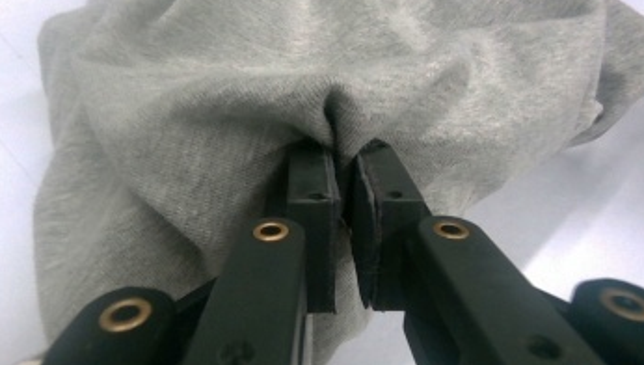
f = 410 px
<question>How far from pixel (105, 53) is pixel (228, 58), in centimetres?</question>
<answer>About 3.8 centimetres.</answer>
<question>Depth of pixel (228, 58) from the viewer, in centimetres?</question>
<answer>About 11.6 centimetres.</answer>
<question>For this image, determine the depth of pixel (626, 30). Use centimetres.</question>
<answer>About 17.5 centimetres.</answer>
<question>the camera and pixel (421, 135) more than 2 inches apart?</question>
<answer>Yes.</answer>
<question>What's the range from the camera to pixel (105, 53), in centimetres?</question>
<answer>About 12.0 centimetres.</answer>
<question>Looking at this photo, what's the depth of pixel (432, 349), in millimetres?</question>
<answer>About 71 millimetres.</answer>
